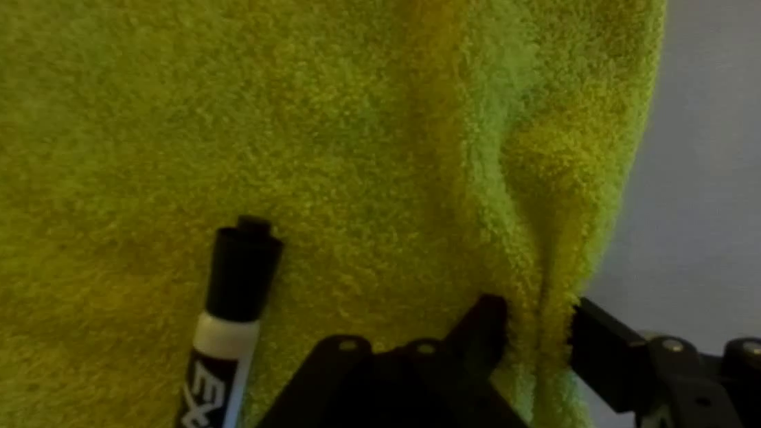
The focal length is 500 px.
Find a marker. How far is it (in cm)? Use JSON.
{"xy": [247, 249], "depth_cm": 14.0}
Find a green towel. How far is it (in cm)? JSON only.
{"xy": [418, 128], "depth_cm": 14.9}
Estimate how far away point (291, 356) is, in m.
0.16
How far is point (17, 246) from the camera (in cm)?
14.4
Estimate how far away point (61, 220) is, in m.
0.14
